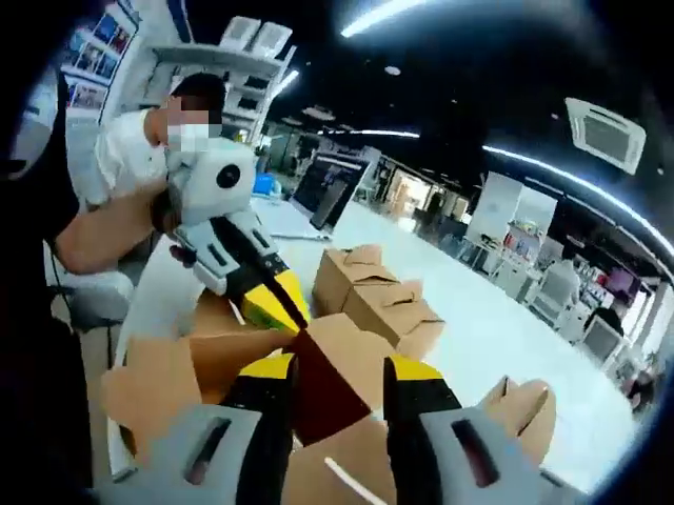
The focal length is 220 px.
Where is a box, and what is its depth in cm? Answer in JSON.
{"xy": [356, 267], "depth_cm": 32.0}
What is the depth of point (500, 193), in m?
3.830
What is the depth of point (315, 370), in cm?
15.1
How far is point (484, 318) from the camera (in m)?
0.498
